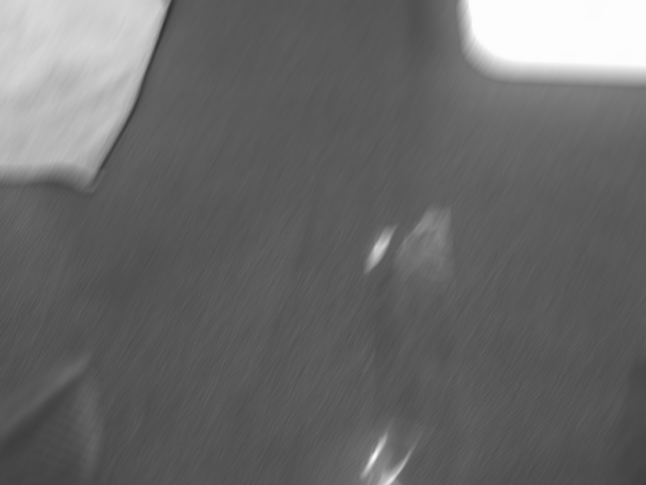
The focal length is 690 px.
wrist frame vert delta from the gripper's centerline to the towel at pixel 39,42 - 0.020 metres up
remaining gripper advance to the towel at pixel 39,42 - 0.381 metres
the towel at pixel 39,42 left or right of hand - Left
